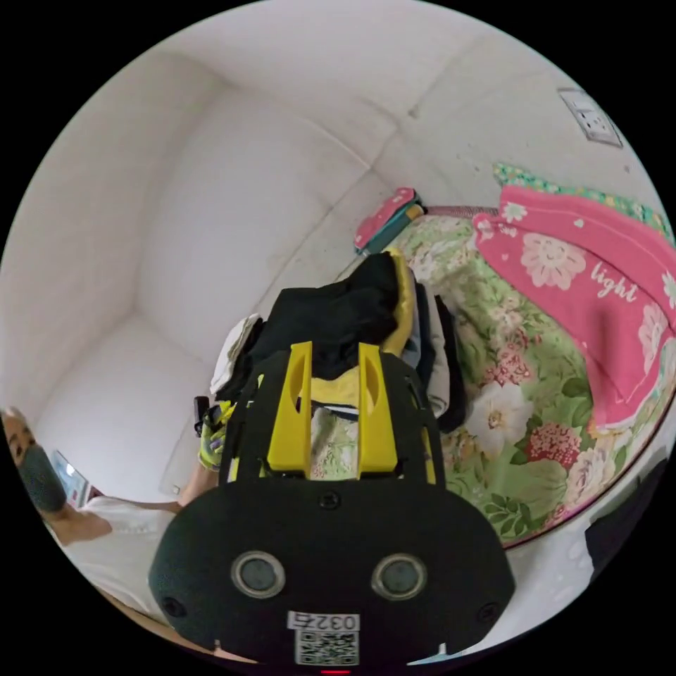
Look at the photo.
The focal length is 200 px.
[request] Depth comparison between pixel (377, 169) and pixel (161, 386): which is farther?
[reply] Pixel (161, 386).
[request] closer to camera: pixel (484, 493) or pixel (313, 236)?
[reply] Pixel (484, 493).
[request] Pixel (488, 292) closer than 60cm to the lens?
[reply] Yes.
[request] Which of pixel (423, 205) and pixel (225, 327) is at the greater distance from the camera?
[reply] Pixel (225, 327).
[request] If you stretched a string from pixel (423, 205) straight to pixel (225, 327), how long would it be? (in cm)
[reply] 156.5cm.
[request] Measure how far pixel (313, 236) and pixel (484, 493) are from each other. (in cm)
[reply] 125.9cm.
